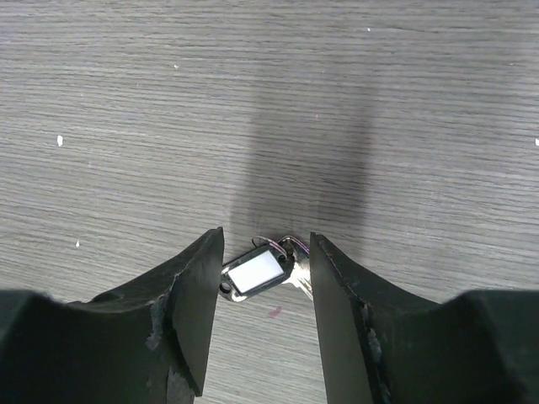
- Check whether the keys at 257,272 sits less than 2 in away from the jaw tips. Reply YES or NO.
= YES
